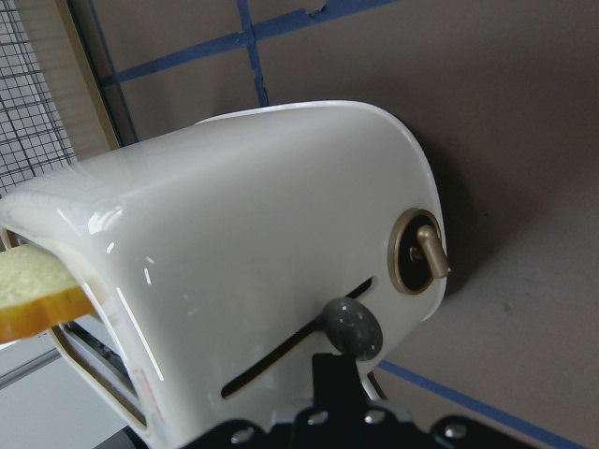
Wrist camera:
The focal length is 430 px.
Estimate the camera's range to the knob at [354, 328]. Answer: Depth: 161 mm.
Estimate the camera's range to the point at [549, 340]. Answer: Depth: 211 mm.
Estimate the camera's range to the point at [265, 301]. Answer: Depth: 152 mm.
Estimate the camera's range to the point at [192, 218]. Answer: Depth: 146 mm.
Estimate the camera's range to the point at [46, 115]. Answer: Depth: 628 mm.
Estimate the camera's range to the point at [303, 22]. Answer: Depth: 245 mm.
